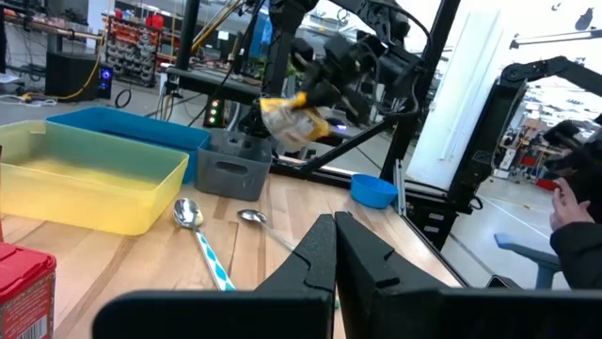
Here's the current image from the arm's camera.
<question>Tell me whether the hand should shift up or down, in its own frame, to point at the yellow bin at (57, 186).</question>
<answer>down</answer>
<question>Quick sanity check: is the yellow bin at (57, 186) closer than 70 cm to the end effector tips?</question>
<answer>yes</answer>
